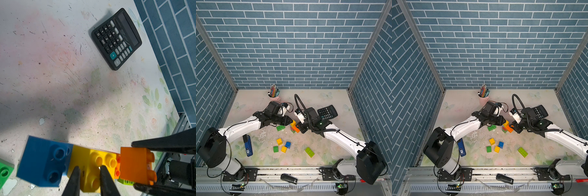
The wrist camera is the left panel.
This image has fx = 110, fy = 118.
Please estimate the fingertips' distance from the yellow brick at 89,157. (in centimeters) Distance is 1.2 cm.
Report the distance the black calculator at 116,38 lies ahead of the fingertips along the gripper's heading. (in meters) About 0.305 m along the axis.
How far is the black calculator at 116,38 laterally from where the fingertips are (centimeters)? Something like 7.8 cm to the right.
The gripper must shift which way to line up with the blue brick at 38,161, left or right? Left, judging by the image.
